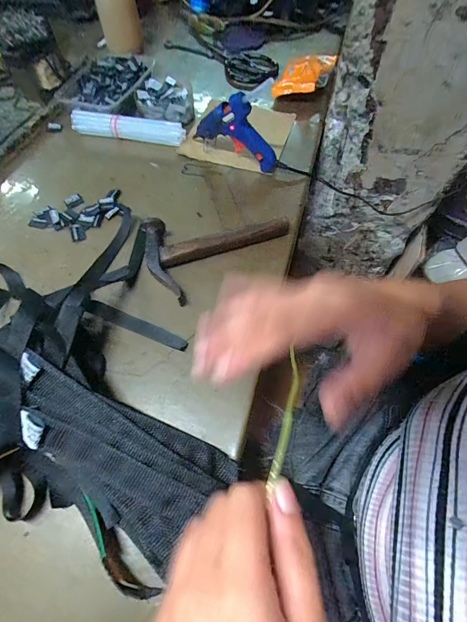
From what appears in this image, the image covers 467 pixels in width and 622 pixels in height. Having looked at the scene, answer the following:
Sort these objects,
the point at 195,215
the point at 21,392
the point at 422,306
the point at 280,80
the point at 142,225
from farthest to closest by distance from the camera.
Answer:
the point at 280,80 > the point at 195,215 > the point at 142,225 > the point at 21,392 > the point at 422,306

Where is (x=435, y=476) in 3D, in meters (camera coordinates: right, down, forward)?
(0.132, 0.109, 0.205)

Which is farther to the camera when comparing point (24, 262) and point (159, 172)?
point (159, 172)

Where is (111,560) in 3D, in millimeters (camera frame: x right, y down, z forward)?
(-98, 201, 252)

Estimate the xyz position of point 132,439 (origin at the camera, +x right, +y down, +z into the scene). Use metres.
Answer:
(-0.080, 0.102, 0.248)

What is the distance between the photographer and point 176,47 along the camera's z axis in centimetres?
71.3

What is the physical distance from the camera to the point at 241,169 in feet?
1.60

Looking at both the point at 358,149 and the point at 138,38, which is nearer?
the point at 358,149

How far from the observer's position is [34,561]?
0.853 ft

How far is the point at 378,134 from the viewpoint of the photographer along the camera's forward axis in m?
0.43

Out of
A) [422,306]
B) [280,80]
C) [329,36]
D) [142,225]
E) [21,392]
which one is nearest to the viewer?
[422,306]

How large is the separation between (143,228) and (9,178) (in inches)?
10.51

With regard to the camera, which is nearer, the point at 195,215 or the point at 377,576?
the point at 377,576

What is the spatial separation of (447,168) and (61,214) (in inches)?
21.63

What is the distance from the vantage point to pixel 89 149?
0.53 meters

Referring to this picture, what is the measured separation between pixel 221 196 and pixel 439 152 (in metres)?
0.31

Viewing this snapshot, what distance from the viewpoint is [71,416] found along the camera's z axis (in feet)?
0.82

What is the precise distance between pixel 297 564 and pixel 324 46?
95.9 cm

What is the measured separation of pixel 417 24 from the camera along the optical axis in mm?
318

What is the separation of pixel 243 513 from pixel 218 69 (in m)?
0.74

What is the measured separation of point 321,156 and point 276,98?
137 mm

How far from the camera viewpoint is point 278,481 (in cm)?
16.1

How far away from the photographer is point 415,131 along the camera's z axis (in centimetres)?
42.0
